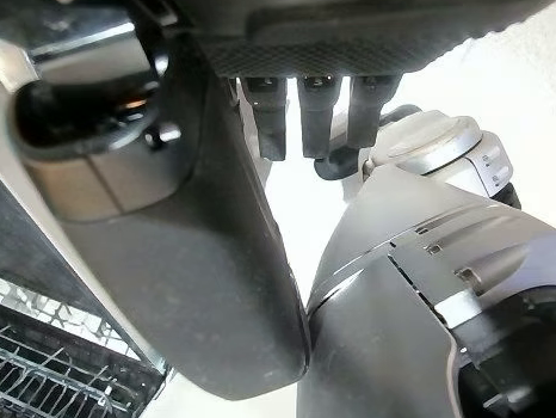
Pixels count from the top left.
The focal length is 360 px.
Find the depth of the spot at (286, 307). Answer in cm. Close to 8.8 cm.
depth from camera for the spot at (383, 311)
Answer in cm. Close to 10.9 cm.
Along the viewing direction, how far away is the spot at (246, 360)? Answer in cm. About 8.9 cm.
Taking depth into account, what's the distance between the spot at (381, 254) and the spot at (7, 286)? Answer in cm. roughly 77.6 cm
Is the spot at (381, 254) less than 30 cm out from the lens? Yes.
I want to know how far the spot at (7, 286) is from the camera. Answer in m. 0.679 m from the camera.
